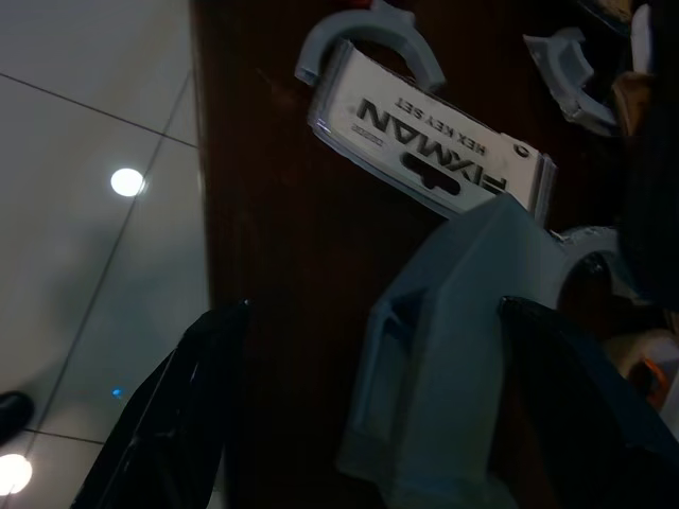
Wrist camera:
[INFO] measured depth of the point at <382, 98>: 161 mm
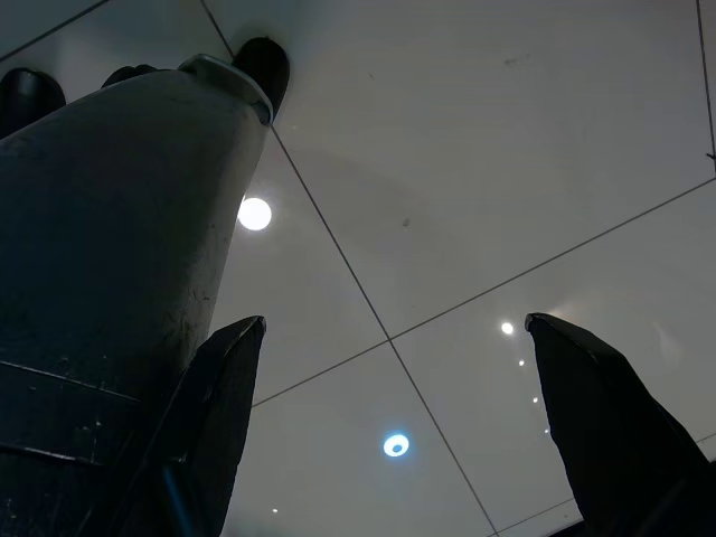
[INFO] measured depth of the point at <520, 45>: 623 mm
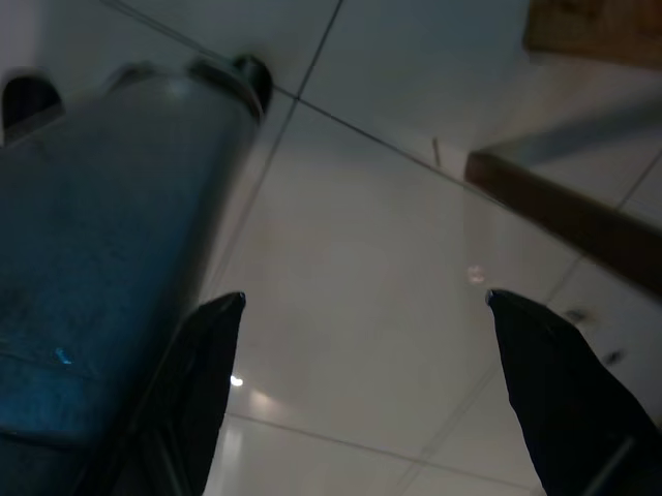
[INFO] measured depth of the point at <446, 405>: 851 mm
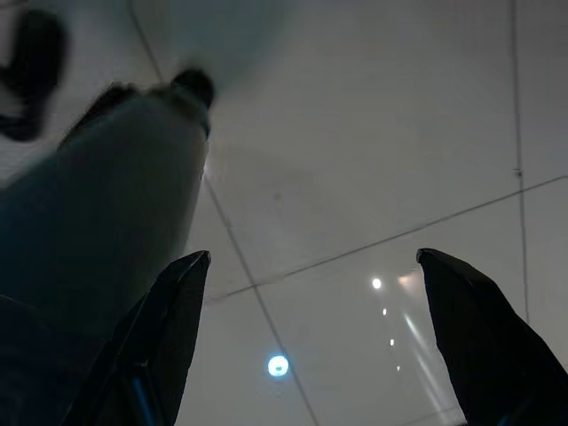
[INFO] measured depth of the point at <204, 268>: 113 mm
